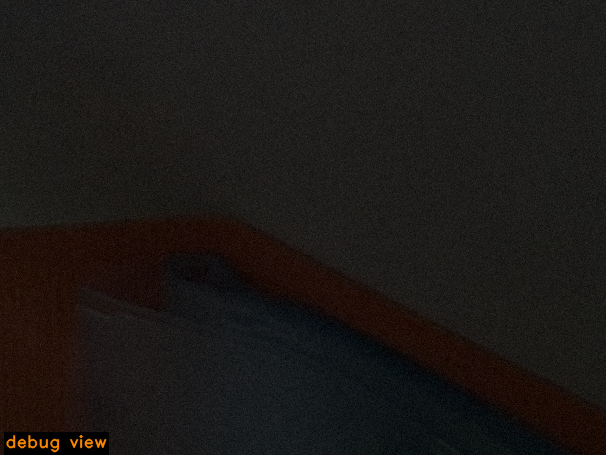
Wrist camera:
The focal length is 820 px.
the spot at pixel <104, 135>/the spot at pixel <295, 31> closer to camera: The spot at pixel <295, 31>
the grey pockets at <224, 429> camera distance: 10.4 cm
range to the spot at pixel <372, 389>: 9.0 cm
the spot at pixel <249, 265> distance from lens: 10.4 cm
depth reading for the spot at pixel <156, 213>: 11.9 cm
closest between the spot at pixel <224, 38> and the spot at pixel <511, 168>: The spot at pixel <511, 168>
